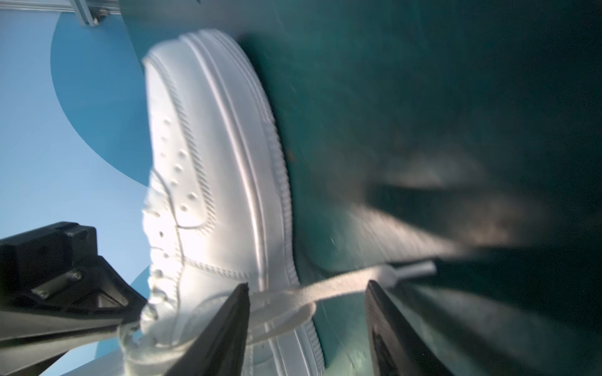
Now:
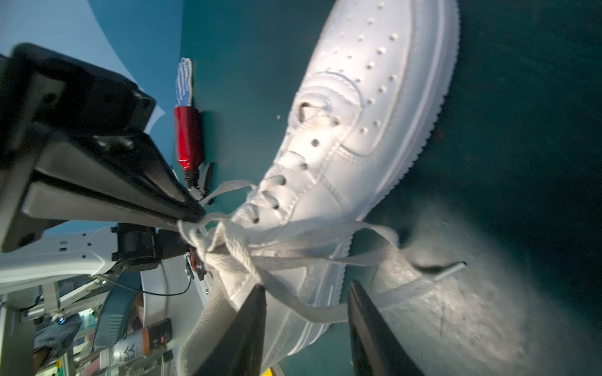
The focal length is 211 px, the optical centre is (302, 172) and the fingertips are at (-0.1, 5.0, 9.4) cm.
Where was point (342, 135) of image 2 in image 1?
[171, 219]
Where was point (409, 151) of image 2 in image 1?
[259, 191]
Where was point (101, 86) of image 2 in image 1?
[28, 248]
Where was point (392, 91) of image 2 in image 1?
[187, 164]
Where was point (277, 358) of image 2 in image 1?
out of view
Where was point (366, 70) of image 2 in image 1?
[162, 158]
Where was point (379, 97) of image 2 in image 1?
[179, 175]
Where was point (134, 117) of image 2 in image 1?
[76, 251]
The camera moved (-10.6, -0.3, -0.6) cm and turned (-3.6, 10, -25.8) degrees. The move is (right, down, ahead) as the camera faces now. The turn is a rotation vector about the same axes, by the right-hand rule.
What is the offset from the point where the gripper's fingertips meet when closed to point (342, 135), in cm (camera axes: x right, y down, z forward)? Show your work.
Match in image 1: (171, 219)
Lens distortion: small
Corrected for the turn = (171, 219) rotated by (3.6, -10, 25.8) degrees = (109, 132)
Disparity in x = 109 - 342 = -233 px
Pixels from centre = 109 - 302 = -193 px
Depth = (focal length * move right - pixels from centre * move ahead) / disparity = (211 * (-10.6) - (-193) * (-0.6)) / (-233) = (-2236.6 - 115.8) / (-233) = -2352.4 / (-233) = 10.1 cm
Right of the camera ≈ 1.9 cm
Down from the camera ≈ -1.6 cm
Offset = (right, down, depth) - fingertips = (1.9, -1.6, 10.1) - (-0.1, 5.0, 9.4) = (2.0, -6.6, 0.7) cm
Would closing now pinch that exact spot? no
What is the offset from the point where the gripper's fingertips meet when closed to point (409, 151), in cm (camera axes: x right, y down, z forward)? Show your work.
Match in image 1: (259, 191)
Lens distortion: small
Corrected for the turn = (259, 191) rotated by (3.6, -10, 25.8) degrees = (219, 149)
Disparity in x = 219 - 409 = -190 px
Pixels from centre = 219 - 302 = -83 px
Depth = (focal length * move right - pixels from centre * move ahead) / disparity = (211 * (-10.6) - (-83) * (-0.6)) / (-190) = (-2236.6 - 49.8) / (-190) = -2286.4 / (-190) = 12.0 cm
Right of the camera = (x - centre x) * depth / focal length = (409 - 302) * 12.0 / 211 = 6.1 cm
Down from the camera = (y - centre y) * depth / focal length = (151 - 172) * 12.0 / 211 = -1.2 cm
Offset = (right, down, depth) - fingertips = (6.1, -1.2, 12.0) - (-0.1, 5.0, 9.4) = (6.2, -6.2, 2.6) cm
Would closing now pinch that exact spot? no
